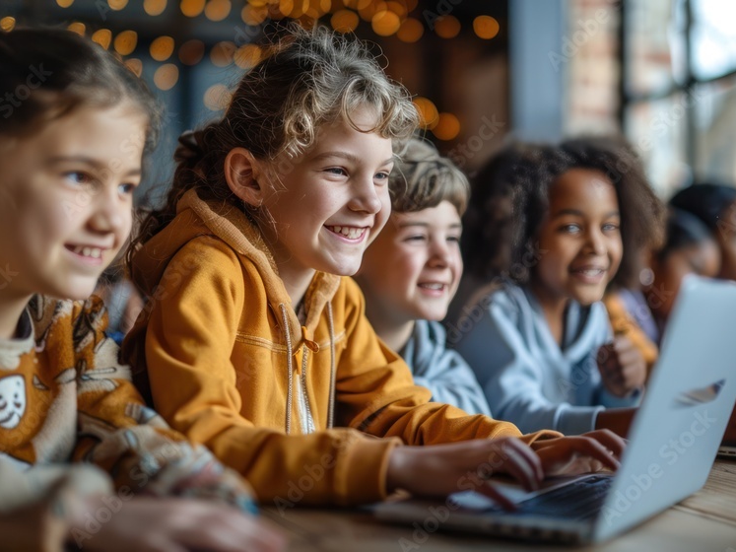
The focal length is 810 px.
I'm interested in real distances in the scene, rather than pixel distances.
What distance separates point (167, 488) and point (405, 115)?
0.59 m

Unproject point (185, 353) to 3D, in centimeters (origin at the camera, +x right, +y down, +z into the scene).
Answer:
(-18, 8, 80)

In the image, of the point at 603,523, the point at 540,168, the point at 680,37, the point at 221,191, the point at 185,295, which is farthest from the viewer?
the point at 680,37

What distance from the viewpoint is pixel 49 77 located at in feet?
2.34

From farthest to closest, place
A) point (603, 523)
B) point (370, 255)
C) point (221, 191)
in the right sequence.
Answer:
point (370, 255), point (221, 191), point (603, 523)

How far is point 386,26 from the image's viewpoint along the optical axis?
4108 mm

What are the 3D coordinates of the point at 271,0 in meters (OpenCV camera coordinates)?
(-0.45, -1.28, 3.74)

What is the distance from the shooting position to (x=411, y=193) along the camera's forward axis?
1240 millimetres

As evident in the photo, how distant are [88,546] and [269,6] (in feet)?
11.3

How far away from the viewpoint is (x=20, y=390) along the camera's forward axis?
0.74 meters

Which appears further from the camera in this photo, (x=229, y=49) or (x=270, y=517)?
(x=229, y=49)

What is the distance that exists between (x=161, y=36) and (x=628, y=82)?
244cm

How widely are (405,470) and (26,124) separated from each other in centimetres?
44

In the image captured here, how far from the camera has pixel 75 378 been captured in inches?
31.0

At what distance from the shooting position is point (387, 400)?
104 cm

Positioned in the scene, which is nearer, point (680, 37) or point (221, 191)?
point (221, 191)

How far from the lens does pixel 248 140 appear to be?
1.00 meters

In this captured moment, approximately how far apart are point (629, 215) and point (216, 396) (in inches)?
39.4

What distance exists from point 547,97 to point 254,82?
2325mm

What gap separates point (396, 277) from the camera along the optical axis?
1.25 m

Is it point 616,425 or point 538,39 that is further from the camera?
point 538,39

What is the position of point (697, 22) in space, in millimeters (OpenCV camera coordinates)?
(1107, -853, 2701)

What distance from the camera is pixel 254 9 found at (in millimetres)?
4055
